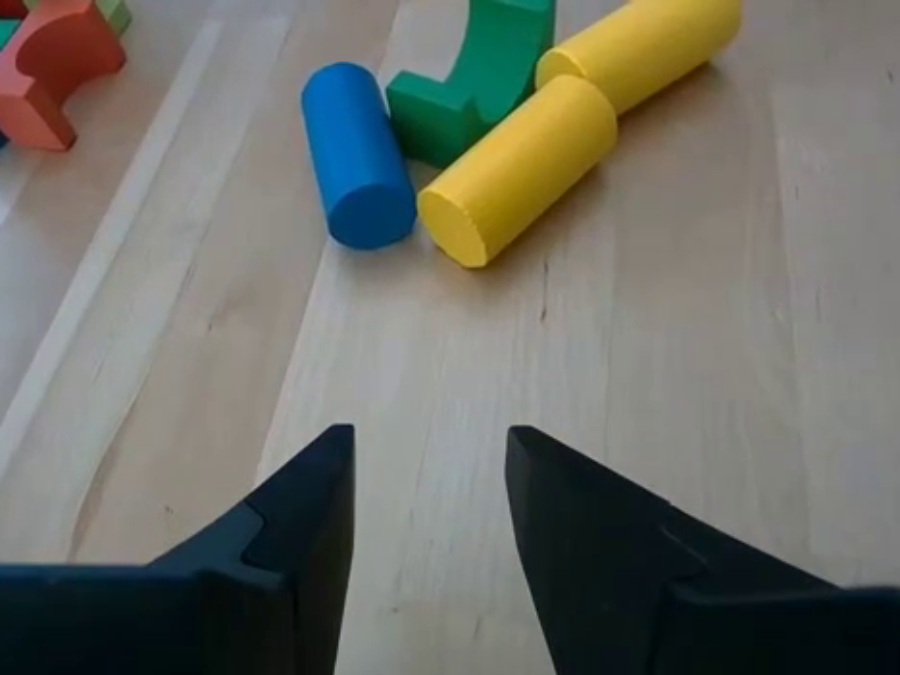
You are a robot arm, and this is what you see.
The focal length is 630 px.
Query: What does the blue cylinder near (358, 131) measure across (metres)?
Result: Close to 0.028 m.
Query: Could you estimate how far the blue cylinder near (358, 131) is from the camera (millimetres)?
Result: That's 197 mm.
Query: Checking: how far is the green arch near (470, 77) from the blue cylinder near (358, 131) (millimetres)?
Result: Straight line: 46 mm.
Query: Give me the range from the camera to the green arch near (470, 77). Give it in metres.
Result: I'd say 0.210 m.
